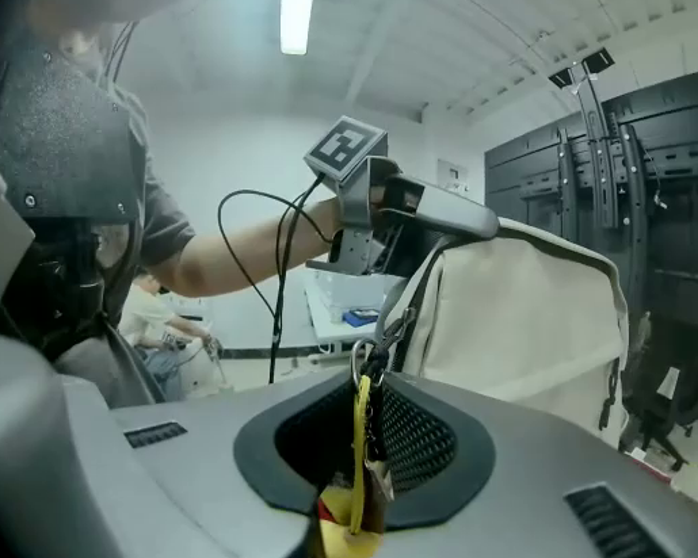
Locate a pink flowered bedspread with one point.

no pink flowered bedspread in view

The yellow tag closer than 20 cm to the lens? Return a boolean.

true

